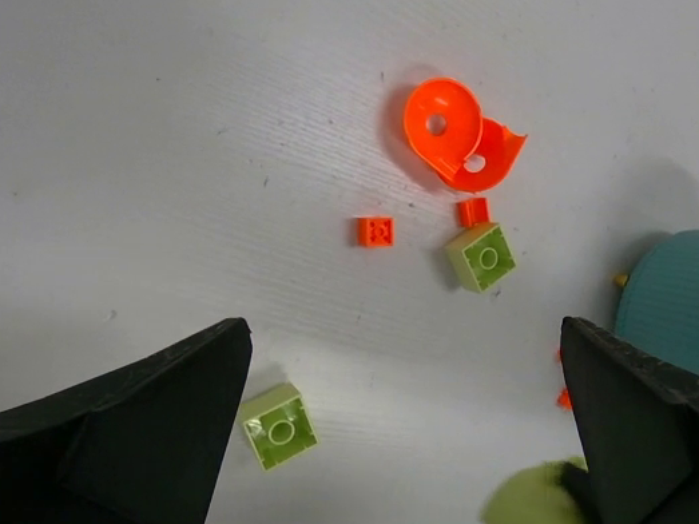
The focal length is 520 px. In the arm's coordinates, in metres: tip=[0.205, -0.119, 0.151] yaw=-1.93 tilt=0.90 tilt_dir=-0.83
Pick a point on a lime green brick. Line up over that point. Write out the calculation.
Lime green brick: pixel (274, 419)
Going straight down, the gripper lands at: (274, 276)
Error right in the picture ≈ -0.008 m
Error up in the picture ≈ -0.070 m
Picture right, in the arm's axes = (cos(yaw), sin(yaw)) = (cos(-1.93), sin(-1.93)) = (-0.352, -0.936)
Picture up, in the arm's axes = (-sin(yaw), cos(yaw)) = (0.936, -0.352)
Move = error right × picture right + error up × picture up = -0.008 × (-0.352, -0.936) + (-0.070) × (0.936, -0.352) = (-0.063, 0.032) m
New position = tip + move = (0.205, -0.119) + (-0.063, 0.032) = (0.142, -0.087) m
Distance to move = √((-0.063)² + 0.032²) = 0.071 m
Lined up to begin with (within 0.02 m)? 0.071 ≥ 0.02, so no
